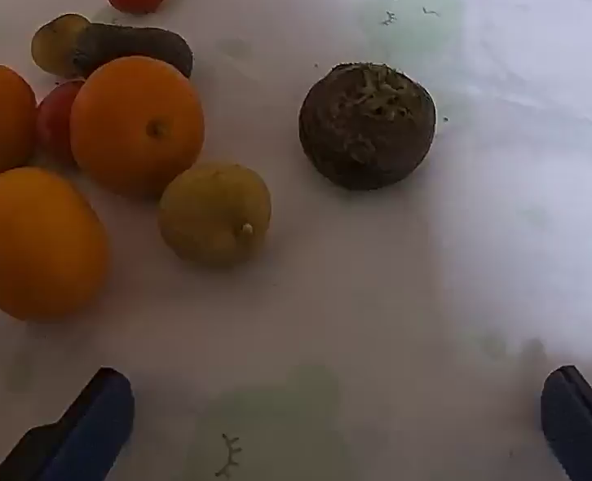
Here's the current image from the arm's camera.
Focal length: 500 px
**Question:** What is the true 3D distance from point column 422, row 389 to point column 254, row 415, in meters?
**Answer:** Approximately 0.040 meters.

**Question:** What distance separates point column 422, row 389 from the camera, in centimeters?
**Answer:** Approximately 11.1 centimeters.

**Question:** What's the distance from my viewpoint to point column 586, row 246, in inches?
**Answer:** Approximately 5.0 inches.

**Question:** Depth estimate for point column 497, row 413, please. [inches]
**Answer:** Approximately 4.2 inches.

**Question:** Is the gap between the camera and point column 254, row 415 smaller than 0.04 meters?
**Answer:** No.

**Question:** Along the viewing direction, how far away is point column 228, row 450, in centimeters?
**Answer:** Approximately 10.7 centimeters.

